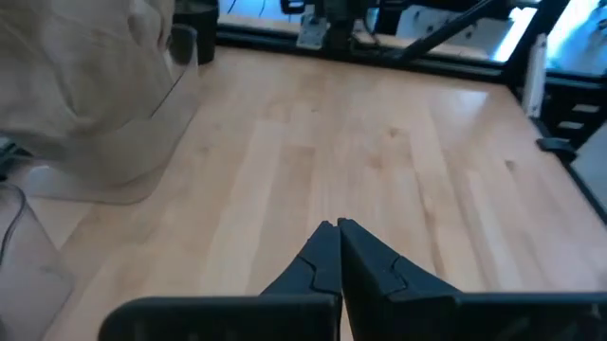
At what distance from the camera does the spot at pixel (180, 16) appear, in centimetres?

50.0cm or so.

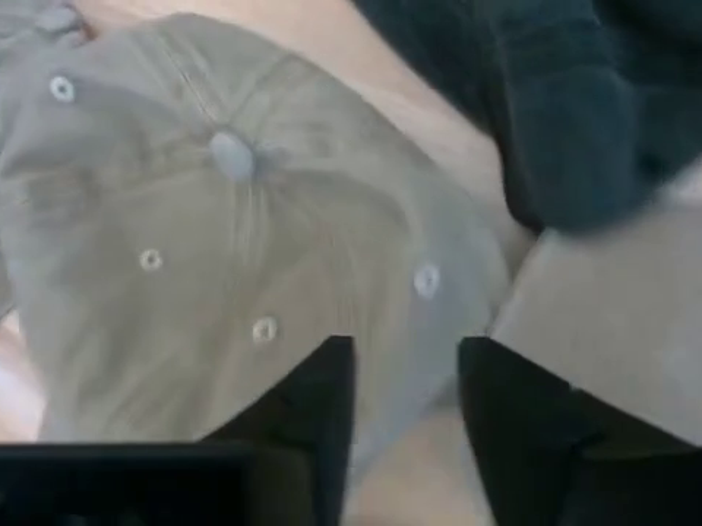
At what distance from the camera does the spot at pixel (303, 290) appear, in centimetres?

16.7cm or so.

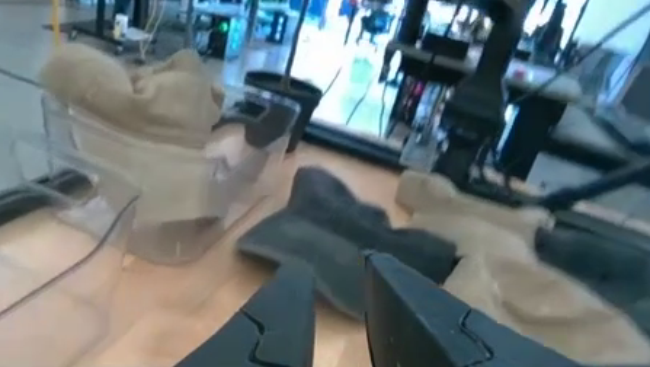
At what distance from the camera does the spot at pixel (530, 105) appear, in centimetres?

109.8cm or so.

